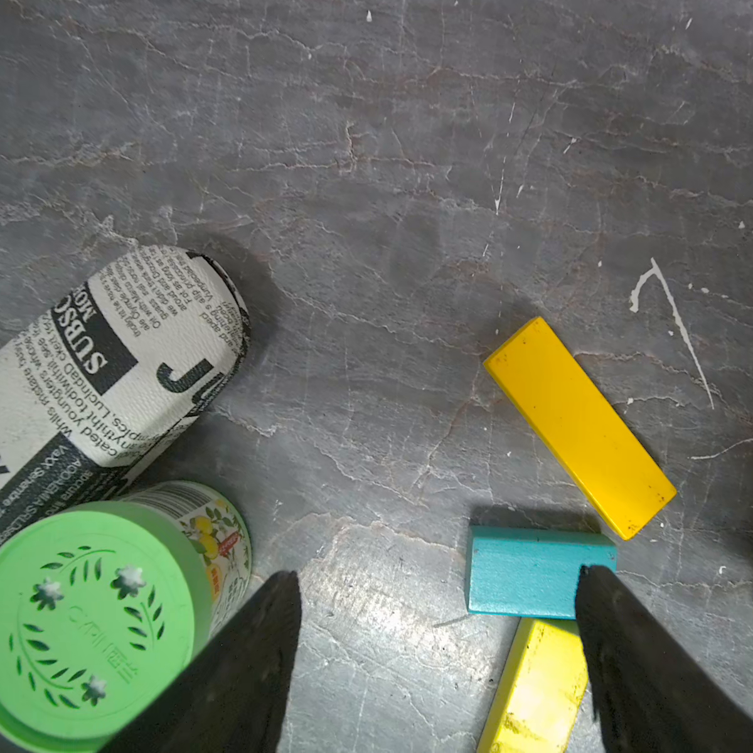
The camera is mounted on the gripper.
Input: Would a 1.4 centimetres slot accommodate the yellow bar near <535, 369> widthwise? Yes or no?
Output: no
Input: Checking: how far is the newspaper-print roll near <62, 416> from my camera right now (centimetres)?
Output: 14.2 centimetres
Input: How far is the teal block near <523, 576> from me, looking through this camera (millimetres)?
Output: 173 millimetres
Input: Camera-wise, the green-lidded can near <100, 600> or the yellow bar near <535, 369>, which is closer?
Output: the green-lidded can
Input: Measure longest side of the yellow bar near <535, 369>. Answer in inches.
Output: 3.6 inches
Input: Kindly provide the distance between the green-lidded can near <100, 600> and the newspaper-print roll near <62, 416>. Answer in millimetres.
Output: 57 millimetres
